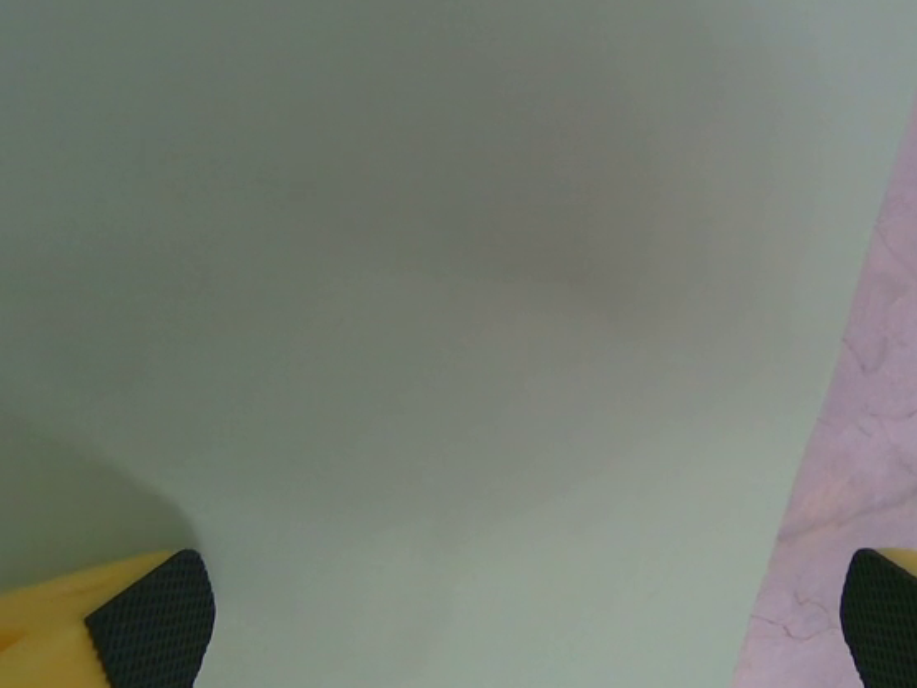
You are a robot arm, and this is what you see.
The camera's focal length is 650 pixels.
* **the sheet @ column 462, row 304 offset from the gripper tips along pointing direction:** 0.028 m
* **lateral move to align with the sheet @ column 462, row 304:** 0.010 m to the left
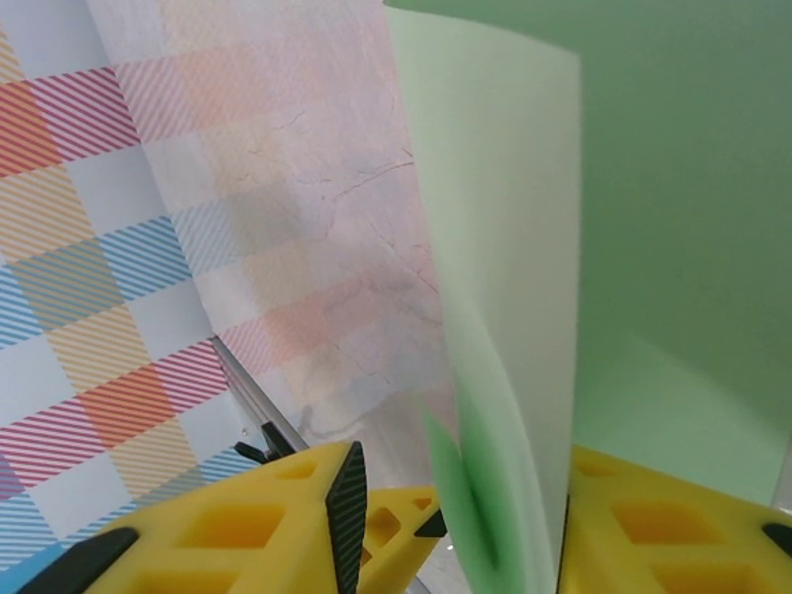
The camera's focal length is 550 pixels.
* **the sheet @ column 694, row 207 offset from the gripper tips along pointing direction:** 0.013 m
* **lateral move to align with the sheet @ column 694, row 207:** 0.039 m to the right
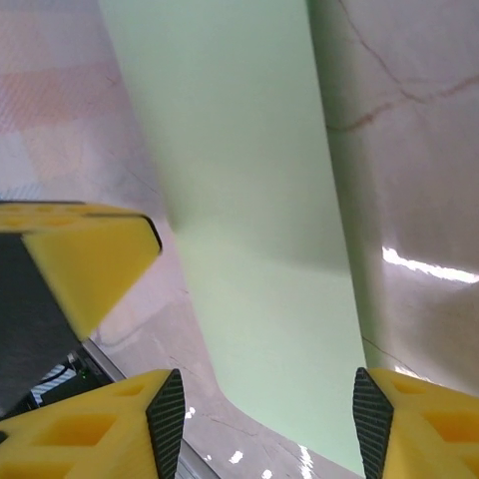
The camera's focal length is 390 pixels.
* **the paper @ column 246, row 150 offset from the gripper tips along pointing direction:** 0.050 m
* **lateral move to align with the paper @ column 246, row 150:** 0.006 m to the left
